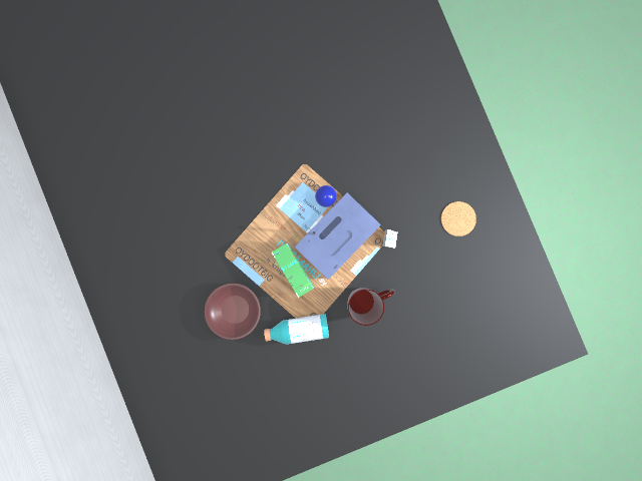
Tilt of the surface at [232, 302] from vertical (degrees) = 89 deg
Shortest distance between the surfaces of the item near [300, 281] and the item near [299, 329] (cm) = 5.6 centimeters
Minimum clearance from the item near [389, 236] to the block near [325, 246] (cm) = 2.1 centimeters
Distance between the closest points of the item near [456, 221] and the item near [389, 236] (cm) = 11.9 centimeters
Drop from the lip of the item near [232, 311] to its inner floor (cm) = 3.4 centimeters
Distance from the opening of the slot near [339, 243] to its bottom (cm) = 0.5 centimeters
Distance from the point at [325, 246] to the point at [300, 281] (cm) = 11.0 centimeters
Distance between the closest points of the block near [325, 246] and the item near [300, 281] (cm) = 1.1 centimeters
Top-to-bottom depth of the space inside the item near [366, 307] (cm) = 10.8 centimeters
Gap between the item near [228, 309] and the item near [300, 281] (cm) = 9.5 centimeters
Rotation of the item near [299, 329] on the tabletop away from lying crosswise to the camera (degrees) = 9 deg
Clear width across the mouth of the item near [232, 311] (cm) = 13.6 centimeters
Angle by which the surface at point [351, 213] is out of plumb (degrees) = 90 deg
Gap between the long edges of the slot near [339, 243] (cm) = 2.3 centimeters
